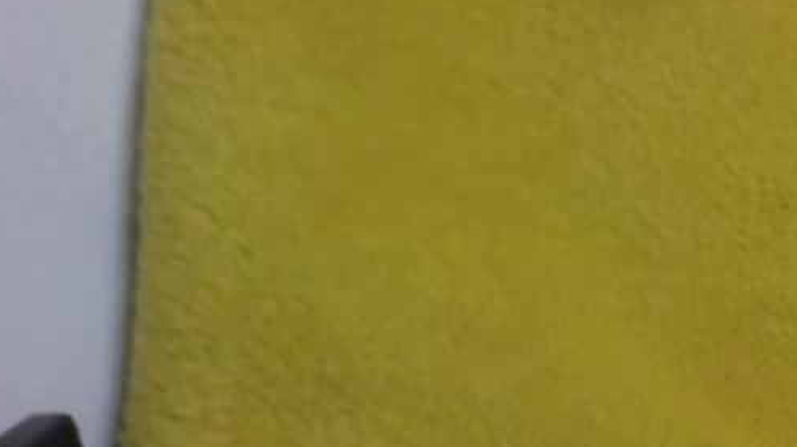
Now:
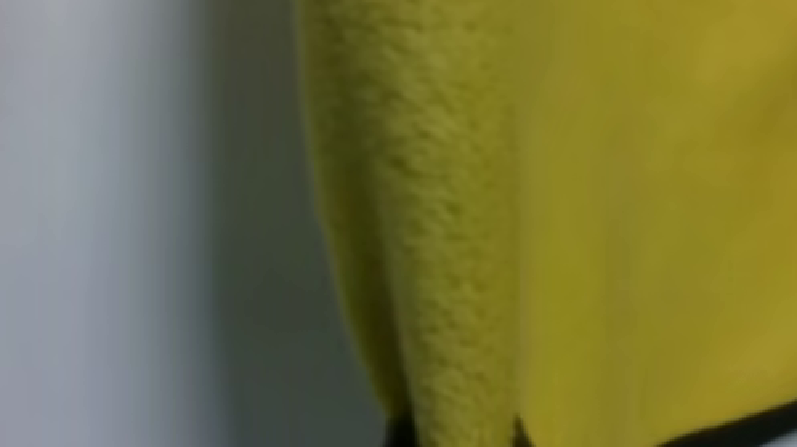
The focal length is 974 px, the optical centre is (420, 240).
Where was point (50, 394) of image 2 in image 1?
out of view
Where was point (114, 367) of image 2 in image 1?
out of view
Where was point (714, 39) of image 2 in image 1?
out of view
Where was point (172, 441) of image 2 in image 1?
out of view
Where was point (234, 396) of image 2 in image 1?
out of view
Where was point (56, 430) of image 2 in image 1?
out of view
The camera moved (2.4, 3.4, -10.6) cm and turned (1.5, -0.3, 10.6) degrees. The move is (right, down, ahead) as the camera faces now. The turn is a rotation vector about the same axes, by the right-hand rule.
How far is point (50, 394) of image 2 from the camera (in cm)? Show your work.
Match in image 1: out of view, so can't triangulate
Estimated depth ≈ 20.0 cm
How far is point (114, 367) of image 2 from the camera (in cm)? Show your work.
Match in image 1: out of view, so can't triangulate
Estimated depth ≈ 20.4 cm
